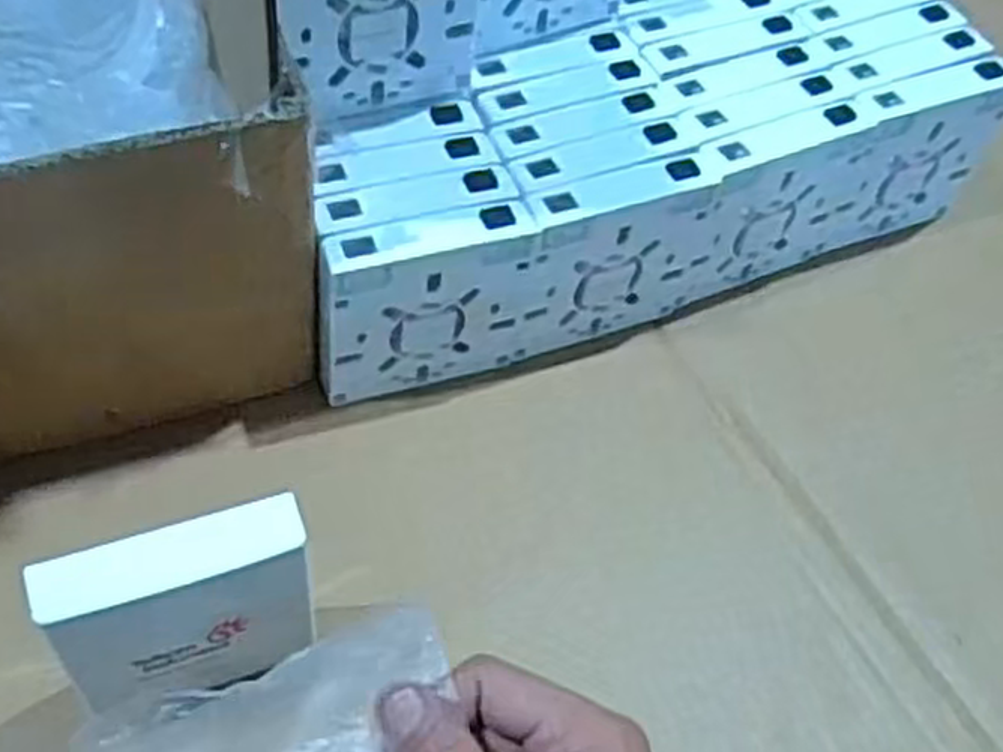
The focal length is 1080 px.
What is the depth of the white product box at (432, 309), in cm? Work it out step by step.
Endpoints: (318, 245), (534, 245)
Actual size ≈ 9.2 cm
Size in pixels = 534 − 318 = 216 px
Distance = focal length × actual size ÷ size in pixels = 1080 × 9.2 ÷ 216 = 46.0 cm
